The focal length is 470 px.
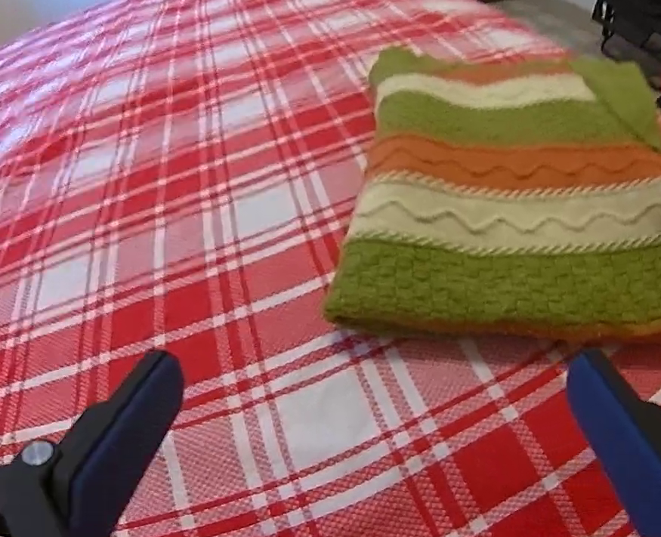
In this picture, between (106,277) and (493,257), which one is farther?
(106,277)

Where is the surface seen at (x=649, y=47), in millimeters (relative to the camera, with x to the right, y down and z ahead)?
(1307, -885, 1406)

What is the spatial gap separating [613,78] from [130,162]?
17.36 inches

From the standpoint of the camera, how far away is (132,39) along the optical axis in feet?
2.344

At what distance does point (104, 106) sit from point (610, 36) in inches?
85.91

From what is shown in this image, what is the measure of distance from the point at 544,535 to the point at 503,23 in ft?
1.985

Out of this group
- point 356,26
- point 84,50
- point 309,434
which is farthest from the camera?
point 84,50

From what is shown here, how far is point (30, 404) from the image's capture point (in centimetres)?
24.2

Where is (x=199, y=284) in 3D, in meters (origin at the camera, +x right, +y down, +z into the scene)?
(-0.087, 0.012, 0.297)

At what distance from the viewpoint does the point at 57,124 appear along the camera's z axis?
0.502m

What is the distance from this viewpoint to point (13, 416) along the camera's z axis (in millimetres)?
235

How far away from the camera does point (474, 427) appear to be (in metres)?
0.208

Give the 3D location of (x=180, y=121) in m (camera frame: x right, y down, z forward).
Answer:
(-0.163, -0.152, 0.457)

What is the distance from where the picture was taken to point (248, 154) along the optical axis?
0.393 m

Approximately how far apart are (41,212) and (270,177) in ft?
0.775

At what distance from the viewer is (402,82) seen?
0.328 m

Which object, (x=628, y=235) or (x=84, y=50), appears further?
(x=84, y=50)

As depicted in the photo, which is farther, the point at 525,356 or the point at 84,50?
the point at 84,50

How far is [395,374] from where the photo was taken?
0.235 m

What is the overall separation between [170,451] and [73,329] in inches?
4.81

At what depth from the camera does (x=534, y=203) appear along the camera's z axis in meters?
0.247

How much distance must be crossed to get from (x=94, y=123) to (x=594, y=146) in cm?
51.9

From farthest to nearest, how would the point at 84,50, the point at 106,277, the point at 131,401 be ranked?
1. the point at 84,50
2. the point at 106,277
3. the point at 131,401
